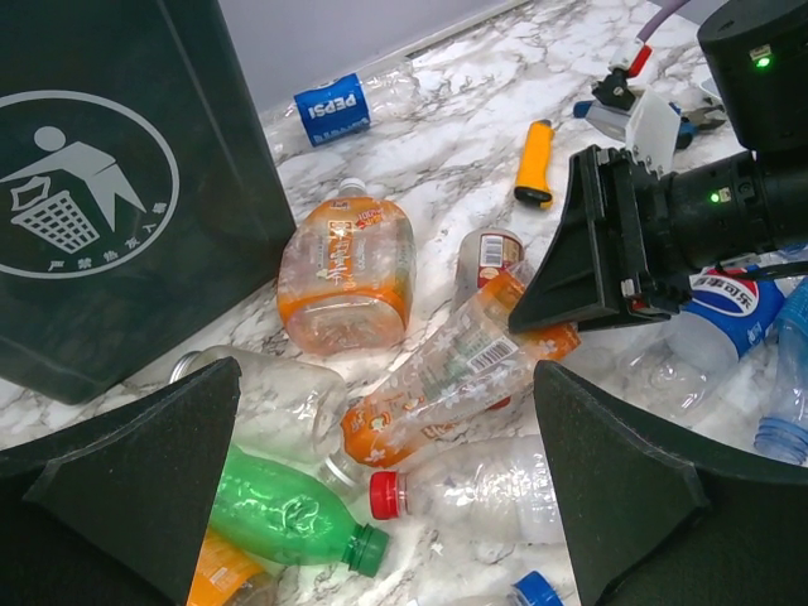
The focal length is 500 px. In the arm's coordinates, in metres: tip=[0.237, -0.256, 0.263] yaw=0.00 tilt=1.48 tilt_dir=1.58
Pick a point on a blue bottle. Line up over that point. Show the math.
Blue bottle: at (780, 438)
Where the gripper would land: (435, 525)
Error right in the picture ≈ 0.235 m
Error up in the picture ≈ 0.045 m
Picture right, in the arm's axes = (cos(yaw), sin(yaw)) = (cos(0.00), sin(0.00)) = (1.000, 0.000)
Picture up, in the arm's axes = (-sin(yaw), cos(yaw)) = (0.000, 1.000)
Move = error right · picture right + error up · picture up = 0.235 · (1.000, 0.000) + 0.045 · (0.000, 1.000) = (0.235, 0.045) m
Goal = tip + move = (0.237, -0.256) + (0.235, 0.045) = (0.472, -0.211) m
Distance to move = √(0.235² + 0.045²) = 0.239 m
Lined up before moving (within 0.02 m)? 0.239 ≥ 0.02, so no
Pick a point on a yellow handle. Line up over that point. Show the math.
Yellow handle: at (532, 190)
Where the gripper would land: (435, 525)
Error right in the picture ≈ 0.107 m
Error up in the picture ≈ 0.301 m
Picture right, in the arm's axes = (cos(yaw), sin(yaw)) = (cos(0.00), sin(0.00)) = (1.000, 0.000)
Picture up, in the arm's axes = (-sin(yaw), cos(yaw)) = (0.000, 1.000)
Move = error right · picture right + error up · picture up = 0.107 · (1.000, 0.000) + 0.301 · (0.000, 1.000) = (0.107, 0.301) m
Goal = tip + move = (0.237, -0.256) + (0.107, 0.301) = (0.344, 0.045) m
Distance to move = √(0.107² + 0.301²) = 0.319 m
Lined up before moving (within 0.02 m)? 0.319 ≥ 0.02, so no
